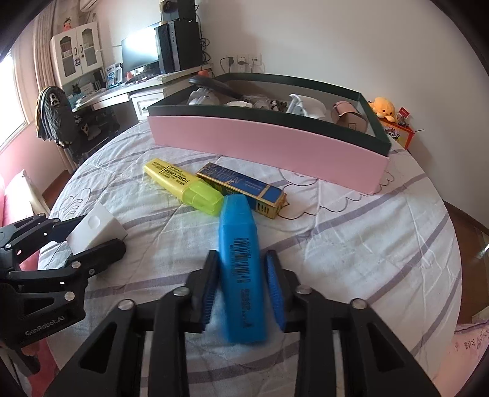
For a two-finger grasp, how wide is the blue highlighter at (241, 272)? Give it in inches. 0.9 inches
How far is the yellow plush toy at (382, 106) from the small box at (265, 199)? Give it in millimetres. 1131 millimetres
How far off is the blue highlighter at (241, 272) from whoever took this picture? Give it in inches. 3.9 inches
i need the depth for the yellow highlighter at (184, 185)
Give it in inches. 6.0 inches
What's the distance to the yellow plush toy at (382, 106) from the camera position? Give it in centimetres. 71.9 centimetres
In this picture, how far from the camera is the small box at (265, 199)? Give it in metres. 0.140 metres
